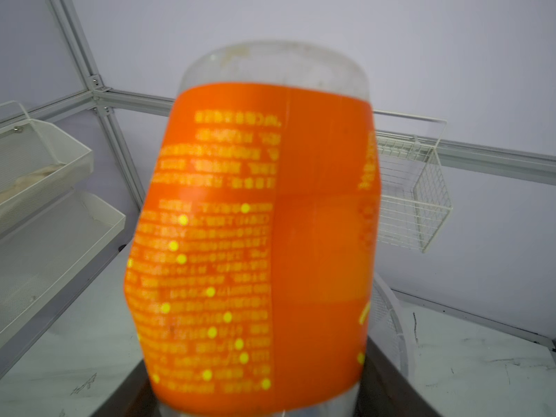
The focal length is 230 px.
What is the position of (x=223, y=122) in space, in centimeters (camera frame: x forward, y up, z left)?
(5.4, 1.9, 1.3)

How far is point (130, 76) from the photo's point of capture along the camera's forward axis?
510 mm

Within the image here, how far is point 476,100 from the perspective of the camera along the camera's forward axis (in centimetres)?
36.4

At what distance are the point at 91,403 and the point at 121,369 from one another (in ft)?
0.213

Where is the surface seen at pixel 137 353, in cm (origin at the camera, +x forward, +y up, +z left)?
(51.1, -30.5, 31.7)

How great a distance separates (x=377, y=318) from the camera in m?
0.335

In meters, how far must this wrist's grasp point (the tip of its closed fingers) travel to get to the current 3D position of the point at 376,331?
0.294

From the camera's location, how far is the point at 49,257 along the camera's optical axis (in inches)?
20.10

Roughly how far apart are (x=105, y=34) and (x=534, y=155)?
0.811 metres

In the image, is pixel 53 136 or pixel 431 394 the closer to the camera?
pixel 53 136

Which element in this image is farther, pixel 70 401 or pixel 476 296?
pixel 476 296

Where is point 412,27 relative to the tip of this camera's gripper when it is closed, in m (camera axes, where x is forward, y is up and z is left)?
(0.236, 0.282, -0.192)

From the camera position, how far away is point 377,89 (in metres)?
0.389

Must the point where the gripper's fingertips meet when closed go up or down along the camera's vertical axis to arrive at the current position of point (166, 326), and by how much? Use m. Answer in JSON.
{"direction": "up", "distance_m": 0.022}

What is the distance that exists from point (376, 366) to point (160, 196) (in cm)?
7.5

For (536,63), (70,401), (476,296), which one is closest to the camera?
(536,63)

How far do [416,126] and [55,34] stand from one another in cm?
73.5

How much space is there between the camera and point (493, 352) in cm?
56.9

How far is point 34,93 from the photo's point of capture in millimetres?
439

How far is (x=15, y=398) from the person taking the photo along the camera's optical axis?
44.1 centimetres

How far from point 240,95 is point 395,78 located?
0.406m

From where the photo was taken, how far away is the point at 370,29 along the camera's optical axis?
0.344 metres

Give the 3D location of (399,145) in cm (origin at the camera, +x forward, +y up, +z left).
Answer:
(42.0, 10.3, -20.8)

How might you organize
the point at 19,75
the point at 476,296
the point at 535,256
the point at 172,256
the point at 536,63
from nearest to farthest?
the point at 172,256, the point at 536,63, the point at 19,75, the point at 535,256, the point at 476,296

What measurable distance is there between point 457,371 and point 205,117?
28.03 inches

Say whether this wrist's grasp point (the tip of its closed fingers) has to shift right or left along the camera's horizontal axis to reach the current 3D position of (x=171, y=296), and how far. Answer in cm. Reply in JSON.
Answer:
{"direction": "left", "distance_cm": 1.6}
